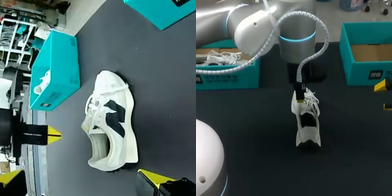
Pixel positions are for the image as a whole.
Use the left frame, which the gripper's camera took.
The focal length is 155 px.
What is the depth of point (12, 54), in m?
4.205
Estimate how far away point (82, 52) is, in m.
0.668
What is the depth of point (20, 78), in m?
3.618
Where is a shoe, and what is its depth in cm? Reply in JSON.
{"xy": [110, 127], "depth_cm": 36.4}
